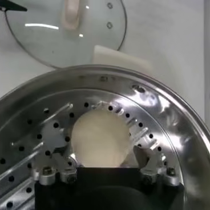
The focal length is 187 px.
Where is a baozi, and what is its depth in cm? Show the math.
Position in the image: (100, 137)
Edge pixels: (70, 138), (130, 138)
Apparent span = 130 - 70 = 60 px
True span ≈ 7.3 cm
Depth = focal length * true span / apparent span = 187 * 7.3 / 60 = 22.8 cm
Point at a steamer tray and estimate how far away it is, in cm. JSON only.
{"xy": [24, 154], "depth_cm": 22.4}
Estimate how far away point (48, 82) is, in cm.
18.3
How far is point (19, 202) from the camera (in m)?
0.214
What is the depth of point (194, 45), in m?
0.518
